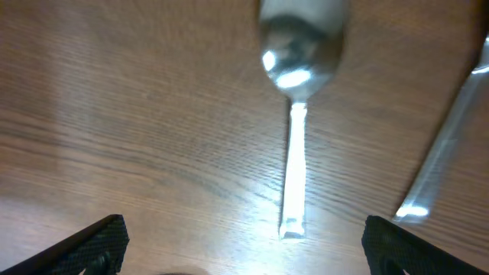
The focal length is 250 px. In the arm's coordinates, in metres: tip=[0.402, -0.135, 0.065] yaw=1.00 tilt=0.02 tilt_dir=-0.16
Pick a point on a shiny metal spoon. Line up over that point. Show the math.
Shiny metal spoon: pixel (301, 23)
Where the gripper would land: (241, 142)
Offset right in the image ≈ 0.031 m
Offset up in the image ≈ 0.070 m
Image right, in the arm's axes = (cos(yaw), sin(yaw)) = (cos(1.00), sin(1.00)) = (0.540, 0.841)
Image up, in the arm's axes = (-sin(yaw), cos(yaw)) = (-0.841, 0.540)
Move = offset right × image right + offset up × image up = 0.031 × (0.540, 0.841) + 0.070 × (-0.841, 0.540) = (-0.042, 0.064) m
New position = tip + move = (0.402, -0.135) + (-0.042, 0.064) = (0.360, -0.071) m
Distance to move = √((-0.042)² + 0.064²) = 0.077 m
Lined up to begin with (within 0.02 m)? 0.077 ≥ 0.02, so no
